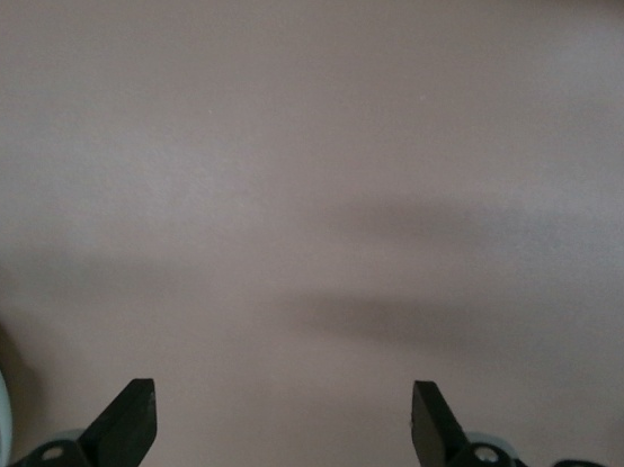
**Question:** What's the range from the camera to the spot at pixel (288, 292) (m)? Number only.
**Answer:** 0.373

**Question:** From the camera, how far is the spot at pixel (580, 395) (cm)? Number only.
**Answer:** 38.0

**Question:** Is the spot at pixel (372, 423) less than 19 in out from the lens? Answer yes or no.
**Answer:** yes

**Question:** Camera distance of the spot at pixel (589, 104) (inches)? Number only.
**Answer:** 14.2

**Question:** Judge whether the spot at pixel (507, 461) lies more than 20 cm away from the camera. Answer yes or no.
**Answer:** no

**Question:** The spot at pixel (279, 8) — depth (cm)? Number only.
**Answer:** 35.5

